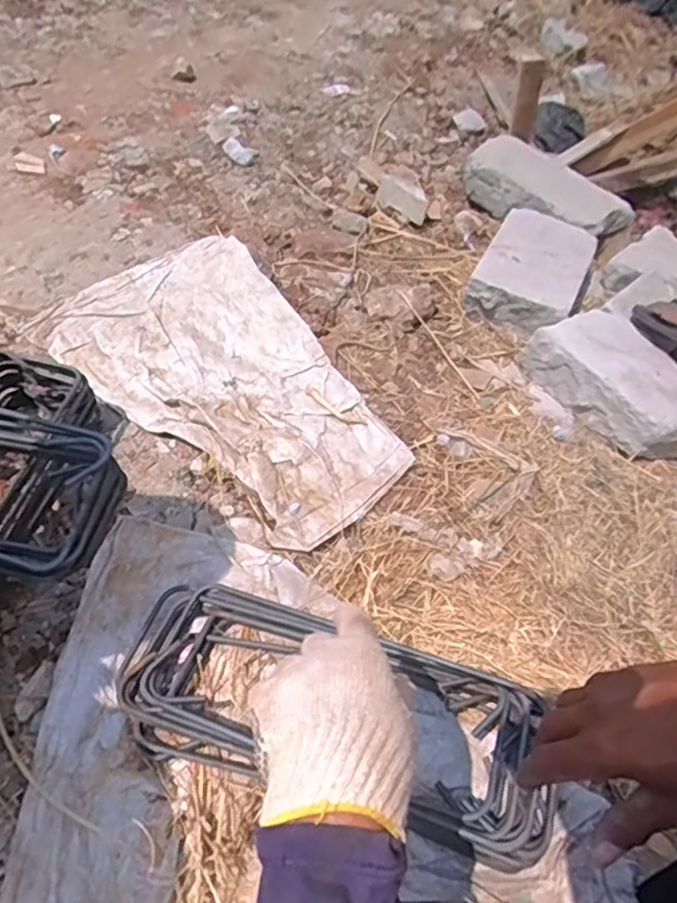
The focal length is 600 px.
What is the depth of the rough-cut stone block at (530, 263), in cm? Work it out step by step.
Opposite edges: (545, 214), (498, 325)
Actual size ~ 24.5 cm
Size in pixels = sqrt((545 - 498)**2 + (325 - 214)**2) = 121 px
Depth = focal length * actual size / size in pixels = 600 * 24.5 / 121 = 121.5 cm
